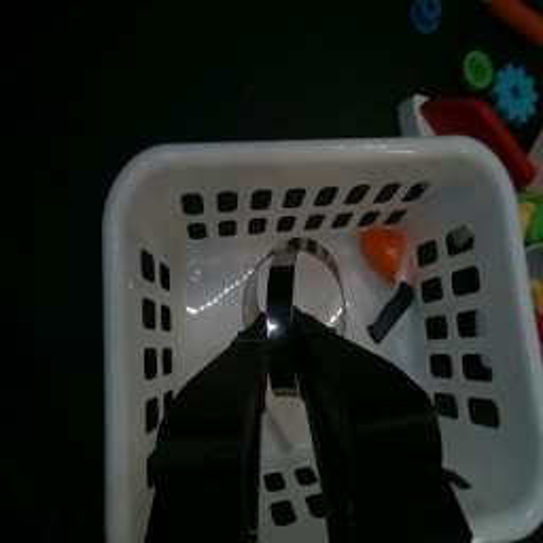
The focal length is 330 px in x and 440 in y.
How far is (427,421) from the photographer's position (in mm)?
72

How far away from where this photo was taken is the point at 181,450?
70mm

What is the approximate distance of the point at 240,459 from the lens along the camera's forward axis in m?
0.069

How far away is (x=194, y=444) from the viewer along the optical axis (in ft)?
0.231
